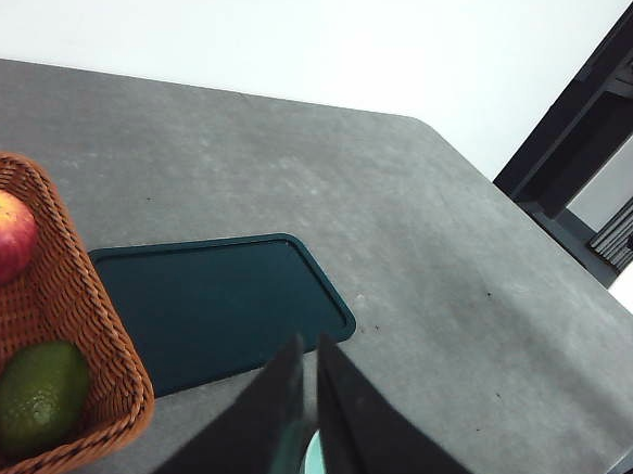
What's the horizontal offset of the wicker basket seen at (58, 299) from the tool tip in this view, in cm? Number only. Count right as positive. -20.4
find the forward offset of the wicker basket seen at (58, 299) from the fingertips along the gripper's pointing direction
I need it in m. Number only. 0.248
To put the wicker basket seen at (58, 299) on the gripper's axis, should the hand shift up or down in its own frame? down
